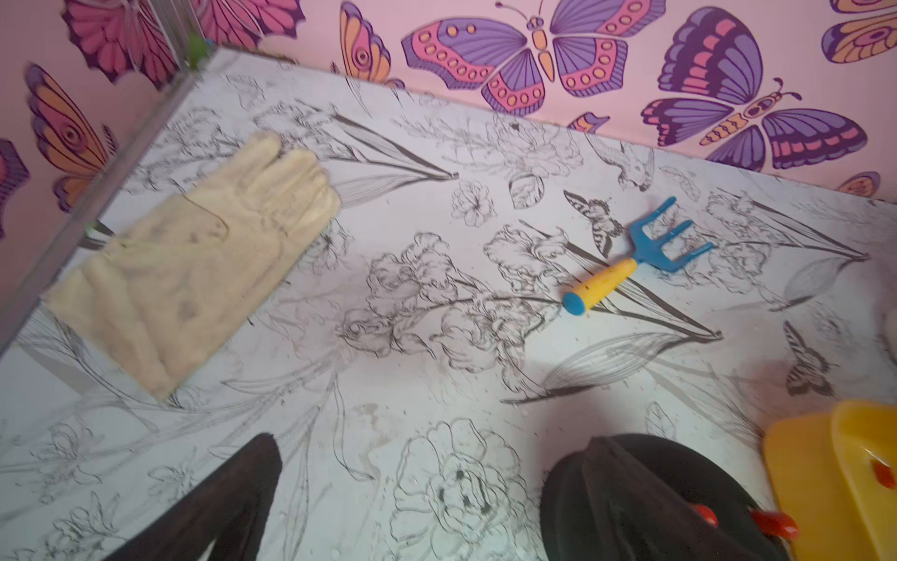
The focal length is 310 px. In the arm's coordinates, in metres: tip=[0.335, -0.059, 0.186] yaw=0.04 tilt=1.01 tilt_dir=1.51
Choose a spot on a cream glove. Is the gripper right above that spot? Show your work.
Cream glove: at (163, 295)
Going straight down, the gripper lands at: (396, 465)
Offset right in the picture ~ -0.203 m
Offset up in the picture ~ 0.116 m
Picture right, in the arm's axes = (cos(yaw), sin(yaw)) = (cos(0.04), sin(0.04)) = (0.999, 0.040)
Picture up, in the arm's axes = (-sin(yaw), cos(yaw)) = (-0.040, 0.999)
Move = offset right * picture right + offset up * picture up = -0.203 * (0.999, 0.040) + 0.116 * (-0.040, 0.999) = (-0.207, 0.108) m
Goal = tip + move = (0.335, -0.059) + (-0.207, 0.108) = (0.128, 0.049) m
Length of the move = sqrt((-0.207)**2 + 0.108**2) = 0.233 m
Lined up (within 0.02 m)? 0.233 >= 0.02, so no
